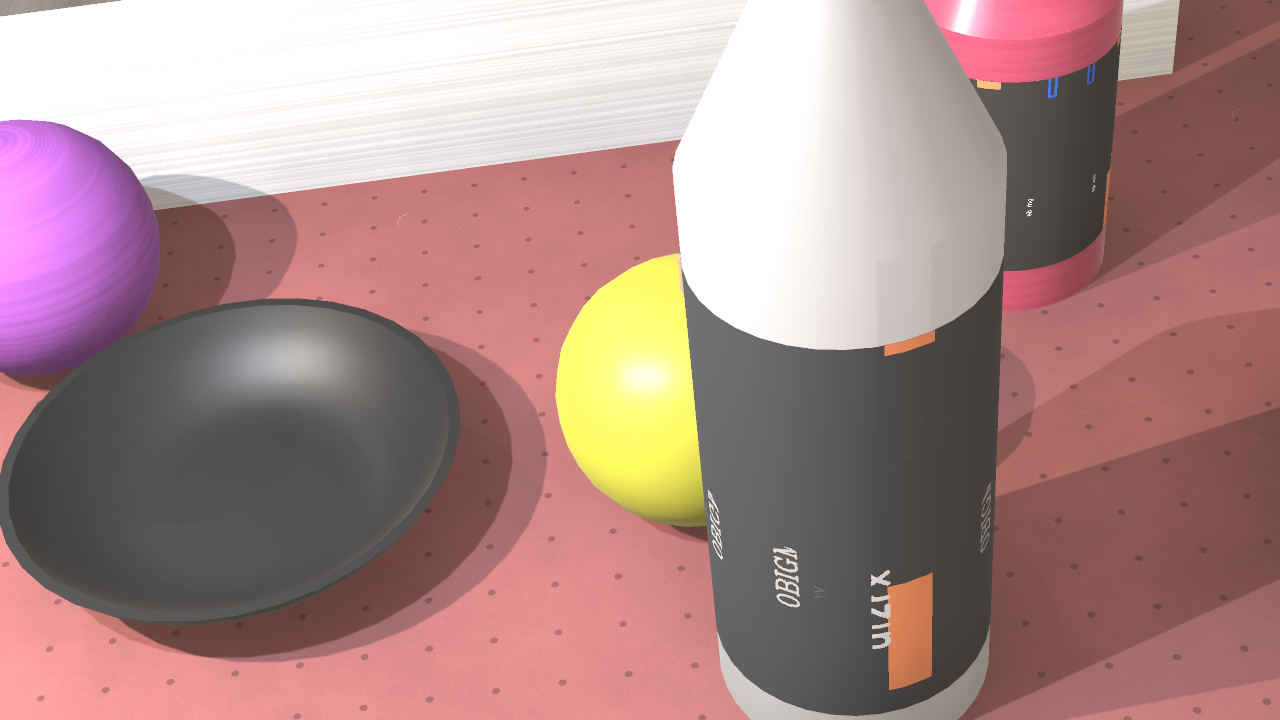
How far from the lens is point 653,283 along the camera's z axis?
0.496m

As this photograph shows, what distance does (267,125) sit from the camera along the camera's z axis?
25.00 inches

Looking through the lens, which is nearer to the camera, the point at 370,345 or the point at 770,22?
the point at 770,22

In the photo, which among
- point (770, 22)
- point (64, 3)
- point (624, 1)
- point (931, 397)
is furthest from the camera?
point (64, 3)

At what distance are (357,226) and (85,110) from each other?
3.60 inches

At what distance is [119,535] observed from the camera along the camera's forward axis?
53.2 centimetres

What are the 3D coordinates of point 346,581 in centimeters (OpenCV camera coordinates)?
(-7.6, 5.8, 51.8)

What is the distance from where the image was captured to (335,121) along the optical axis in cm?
63.7

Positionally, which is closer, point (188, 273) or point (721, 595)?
point (721, 595)

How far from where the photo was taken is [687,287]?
0.400 m

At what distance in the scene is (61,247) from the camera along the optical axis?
0.547 m

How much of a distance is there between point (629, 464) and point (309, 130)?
8.18 inches

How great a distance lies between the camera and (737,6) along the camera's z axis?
24.58 inches

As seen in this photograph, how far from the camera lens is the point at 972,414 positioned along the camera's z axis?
405mm

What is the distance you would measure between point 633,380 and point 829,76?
0.141 meters

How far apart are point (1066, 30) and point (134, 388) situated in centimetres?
27.3

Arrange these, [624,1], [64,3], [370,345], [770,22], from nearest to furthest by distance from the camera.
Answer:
[770,22]
[370,345]
[624,1]
[64,3]

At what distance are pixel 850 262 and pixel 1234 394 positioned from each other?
0.706 ft

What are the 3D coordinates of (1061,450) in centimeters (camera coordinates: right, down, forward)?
(11.2, 2.4, 53.1)

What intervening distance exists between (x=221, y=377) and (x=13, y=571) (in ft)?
0.260

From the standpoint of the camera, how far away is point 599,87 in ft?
2.095

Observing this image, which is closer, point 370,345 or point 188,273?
point 370,345

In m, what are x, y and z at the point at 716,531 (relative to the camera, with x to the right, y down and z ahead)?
(0.017, 0.038, 0.441)
